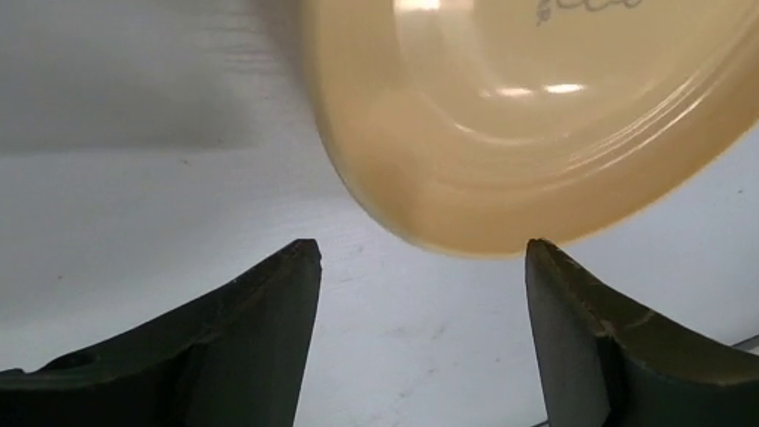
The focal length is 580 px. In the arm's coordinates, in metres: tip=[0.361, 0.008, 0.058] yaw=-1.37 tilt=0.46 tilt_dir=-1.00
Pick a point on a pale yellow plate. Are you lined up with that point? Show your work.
Pale yellow plate: at (558, 9)
Spot straight below the gripper: (399, 217)
Error right in the image ≈ 0.060 m
Error up in the image ≈ 0.039 m
Image right, in the arm's axes = (cos(yaw), sin(yaw)) = (cos(-1.37), sin(-1.37)) = (0.199, -0.980)
Image up, in the arm's axes = (-sin(yaw), cos(yaw)) = (0.980, 0.199)
Move = error right · image right + error up · image up = 0.060 · (0.199, -0.980) + 0.039 · (0.980, 0.199) = (0.050, -0.051) m
New position = tip + move = (0.361, 0.008) + (0.050, -0.051) = (0.411, -0.043) m
Length of the move = √(0.050² + (-0.051)²) = 0.071 m
Lined up (within 0.02 m)? 0.071 ≥ 0.02, so no
